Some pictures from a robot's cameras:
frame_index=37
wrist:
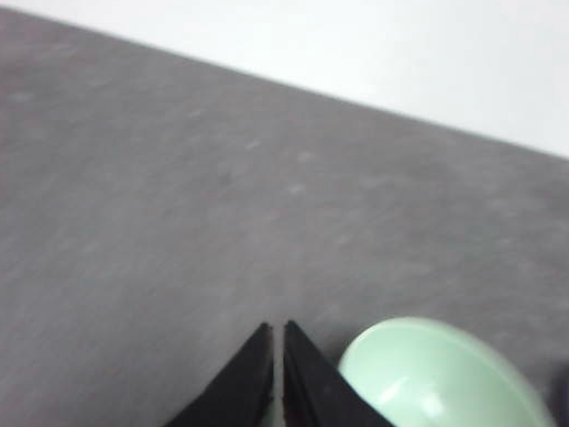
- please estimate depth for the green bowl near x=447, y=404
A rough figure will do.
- approximately 353mm
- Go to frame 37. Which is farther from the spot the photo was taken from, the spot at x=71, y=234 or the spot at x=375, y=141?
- the spot at x=375, y=141
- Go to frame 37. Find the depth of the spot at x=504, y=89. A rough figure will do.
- approximately 776mm
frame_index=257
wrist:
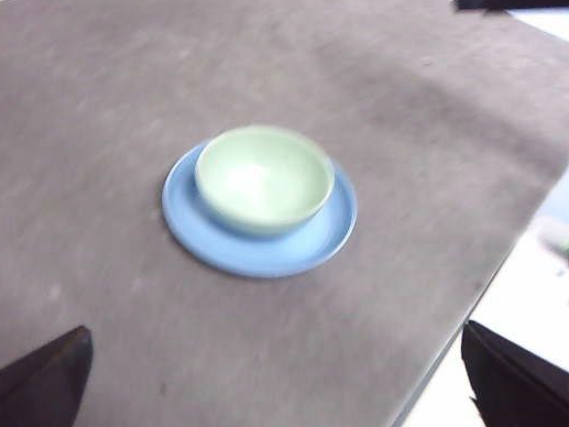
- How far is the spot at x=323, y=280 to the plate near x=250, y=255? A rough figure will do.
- approximately 76mm
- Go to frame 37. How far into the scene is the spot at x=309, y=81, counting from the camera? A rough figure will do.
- approximately 742mm
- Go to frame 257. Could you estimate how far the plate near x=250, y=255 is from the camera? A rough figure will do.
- approximately 492mm
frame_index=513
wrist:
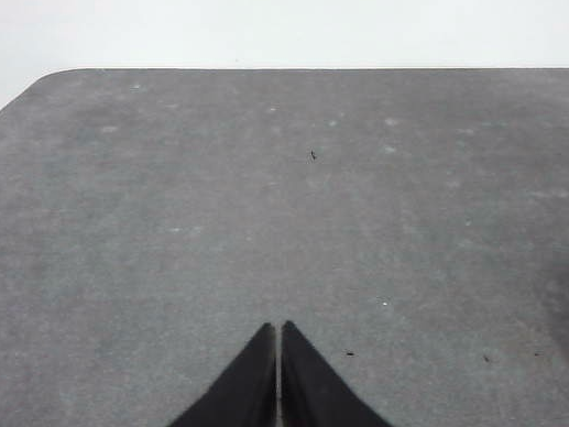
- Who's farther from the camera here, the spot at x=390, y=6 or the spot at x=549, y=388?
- the spot at x=390, y=6
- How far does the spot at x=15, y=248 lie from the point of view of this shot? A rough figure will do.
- approximately 350mm
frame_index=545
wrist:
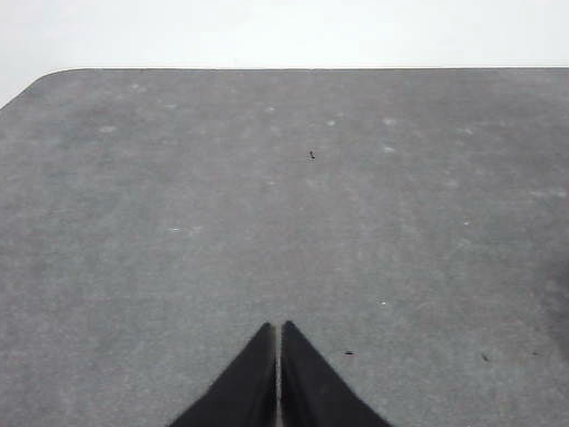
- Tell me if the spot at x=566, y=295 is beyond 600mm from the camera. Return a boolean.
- false
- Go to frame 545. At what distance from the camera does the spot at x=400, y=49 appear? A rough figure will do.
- approximately 714mm
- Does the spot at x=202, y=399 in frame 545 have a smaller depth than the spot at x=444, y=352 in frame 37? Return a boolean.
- true
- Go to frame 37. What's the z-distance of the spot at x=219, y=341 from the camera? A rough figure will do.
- approximately 345mm
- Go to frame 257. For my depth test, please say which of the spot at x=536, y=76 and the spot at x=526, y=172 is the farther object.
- the spot at x=536, y=76
